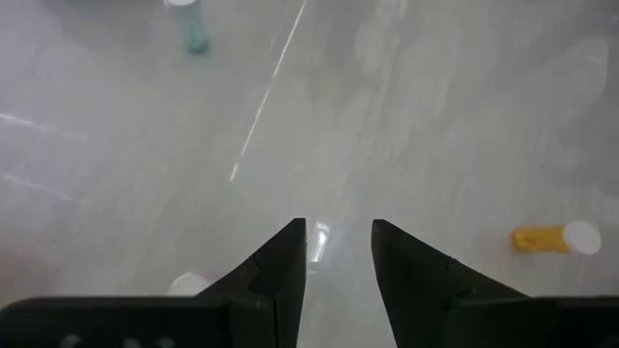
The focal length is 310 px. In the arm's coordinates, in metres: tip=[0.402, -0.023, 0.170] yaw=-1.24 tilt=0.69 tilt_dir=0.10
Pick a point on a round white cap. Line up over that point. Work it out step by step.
Round white cap: pixel (581, 235)
Where the gripper would land: (290, 260)
Offset right in the picture ~ 0.213 m
Offset up in the picture ~ 0.015 m
Picture right, in the arm's axes = (cos(yaw), sin(yaw)) = (cos(-1.24), sin(-1.24)) = (0.325, -0.946)
Picture up, in the arm's axes = (-sin(yaw), cos(yaw)) = (0.946, 0.325)
Move = offset right * picture right + offset up * picture up = 0.213 * (0.325, -0.946) + 0.015 * (0.946, 0.325) = (0.083, -0.197) m
Target = tip + move = (0.402, -0.023) + (0.083, -0.197) = (0.485, -0.220) m
Distance to move = sqrt(0.083**2 + (-0.197)**2) = 0.214 m
Lined up before the move (within 0.02 m)? 0.214 >= 0.02, so no
